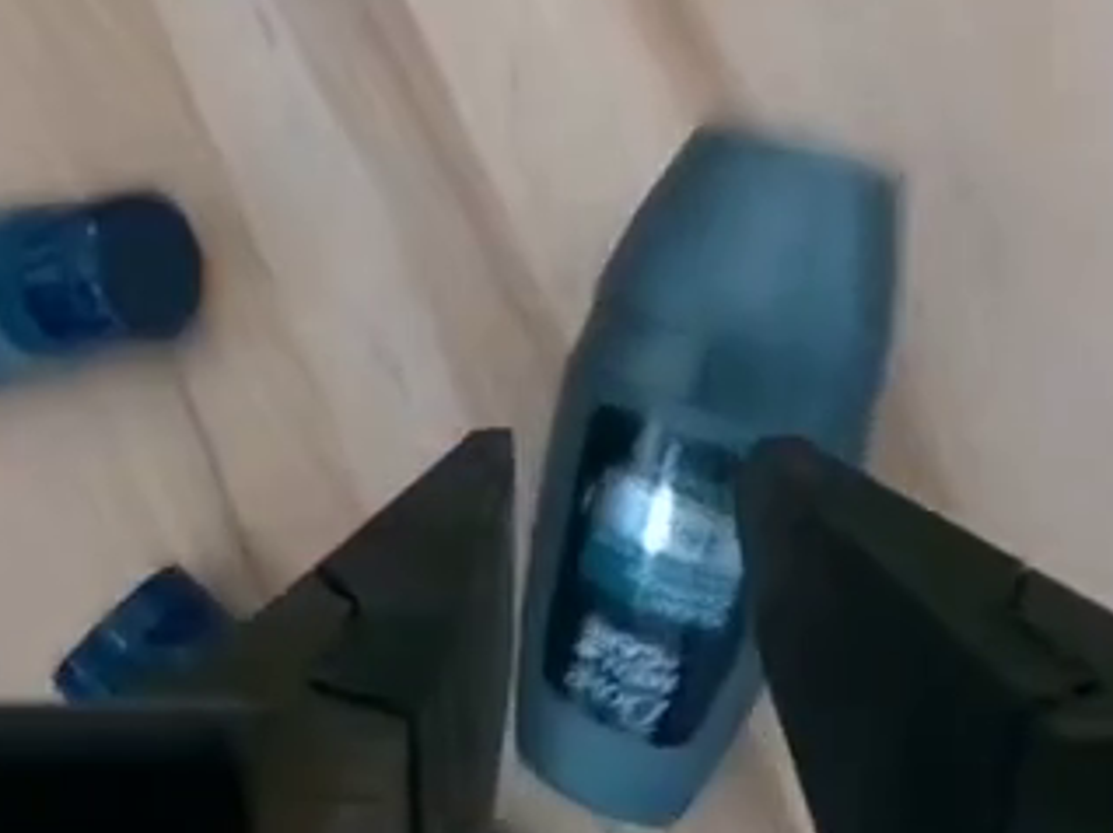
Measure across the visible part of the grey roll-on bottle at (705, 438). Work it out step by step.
Real size ≈ 10.7 cm
Endpoints: (584, 803), (802, 149)
Size in pixels = √((802 − 584)² + (803 − 149)²) = 689 px
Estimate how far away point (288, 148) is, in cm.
22.0
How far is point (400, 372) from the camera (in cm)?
21.1
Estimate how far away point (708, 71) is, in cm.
20.3
